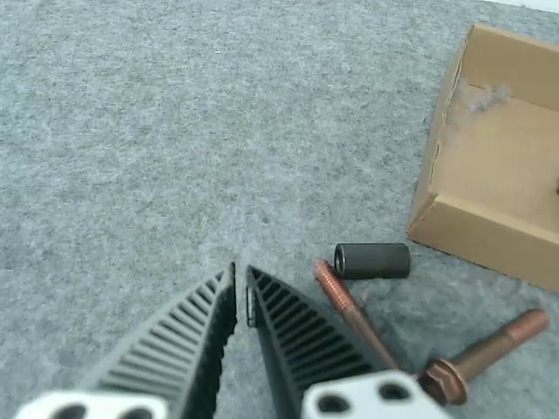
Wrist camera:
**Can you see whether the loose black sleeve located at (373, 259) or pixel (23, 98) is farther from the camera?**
Pixel (23, 98)

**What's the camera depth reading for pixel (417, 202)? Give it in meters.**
0.211 m

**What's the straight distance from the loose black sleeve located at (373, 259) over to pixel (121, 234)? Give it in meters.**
0.128 m

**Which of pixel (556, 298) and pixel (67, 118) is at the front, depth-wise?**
Pixel (556, 298)

